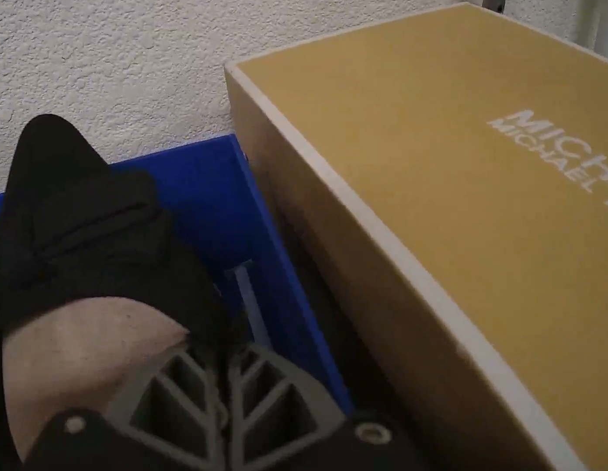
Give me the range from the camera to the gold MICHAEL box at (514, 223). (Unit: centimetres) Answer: 10.9 centimetres
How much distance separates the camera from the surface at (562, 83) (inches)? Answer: 6.2 inches
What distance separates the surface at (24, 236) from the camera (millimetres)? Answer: 110 millimetres
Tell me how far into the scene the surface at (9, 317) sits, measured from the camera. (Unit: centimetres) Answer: 10.0 centimetres
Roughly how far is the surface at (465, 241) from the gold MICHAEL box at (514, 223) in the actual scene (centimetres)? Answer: 1.5 centimetres
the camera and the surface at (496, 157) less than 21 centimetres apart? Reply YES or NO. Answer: YES
